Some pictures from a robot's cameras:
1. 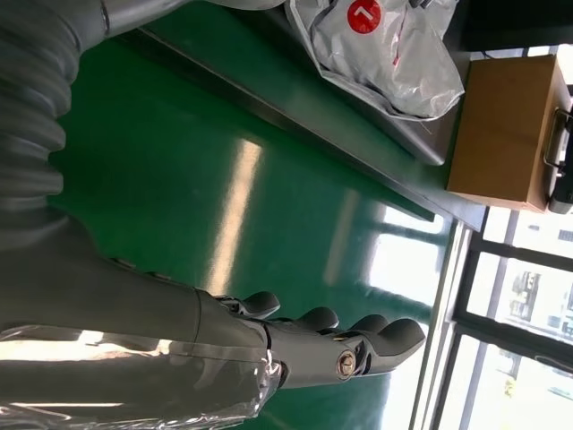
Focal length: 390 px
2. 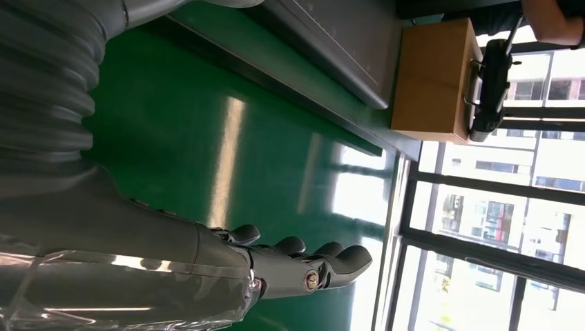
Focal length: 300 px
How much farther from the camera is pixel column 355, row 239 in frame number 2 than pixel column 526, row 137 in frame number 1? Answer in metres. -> 0.123 m
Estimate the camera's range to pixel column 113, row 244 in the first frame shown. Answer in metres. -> approx. 0.255 m
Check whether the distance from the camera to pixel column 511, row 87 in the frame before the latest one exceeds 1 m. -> no
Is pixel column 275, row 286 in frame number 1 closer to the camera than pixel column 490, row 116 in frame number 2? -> yes
